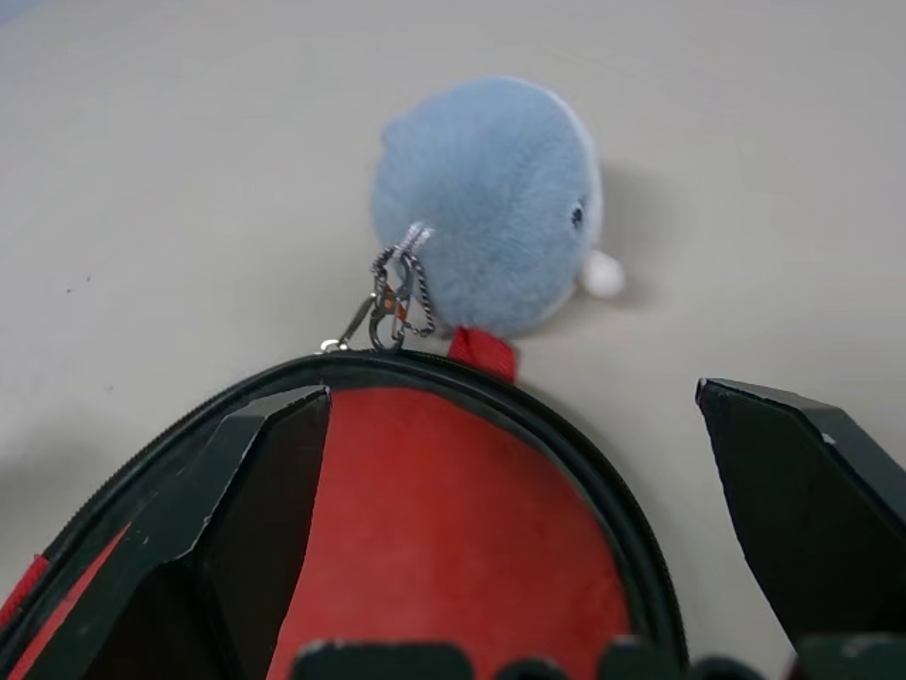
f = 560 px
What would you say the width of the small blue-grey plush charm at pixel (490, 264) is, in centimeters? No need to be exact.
6 cm

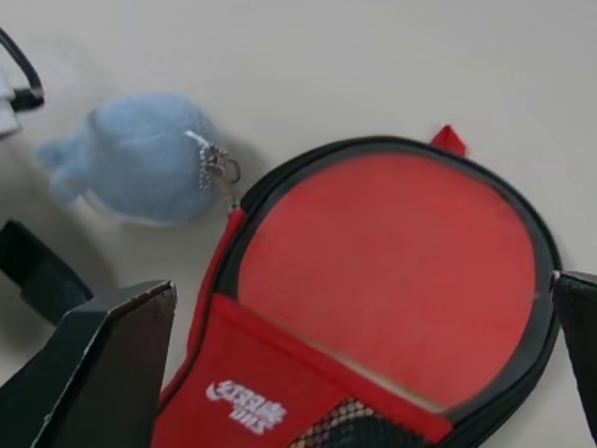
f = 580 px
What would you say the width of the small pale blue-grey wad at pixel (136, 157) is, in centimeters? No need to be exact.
8 cm

